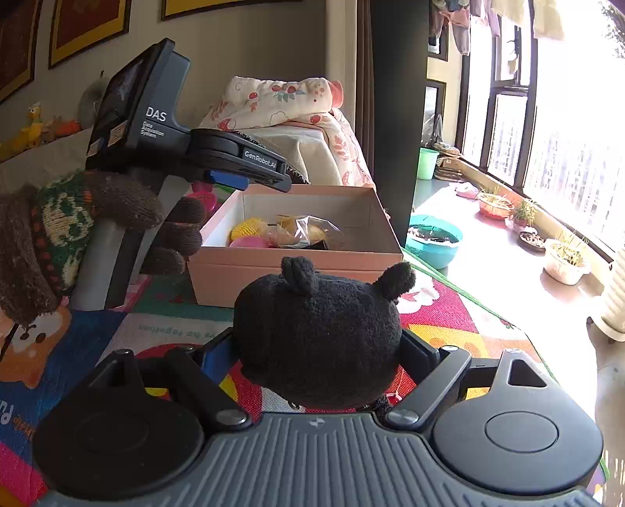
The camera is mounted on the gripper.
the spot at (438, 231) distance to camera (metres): 1.49
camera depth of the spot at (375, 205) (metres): 0.37
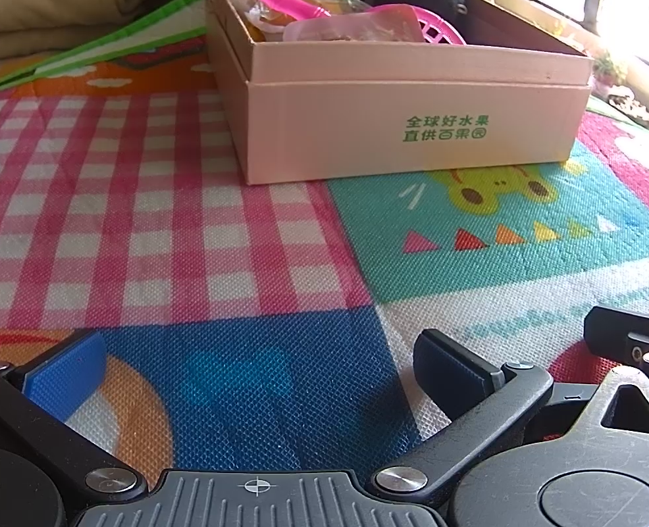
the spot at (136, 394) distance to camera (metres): 0.14
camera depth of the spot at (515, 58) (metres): 0.22
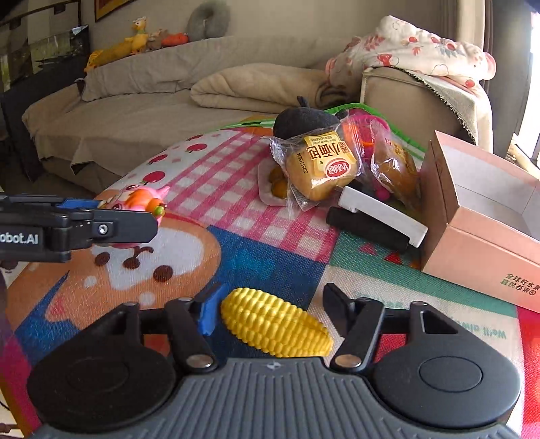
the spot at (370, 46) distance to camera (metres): 0.41
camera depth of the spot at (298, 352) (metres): 0.10
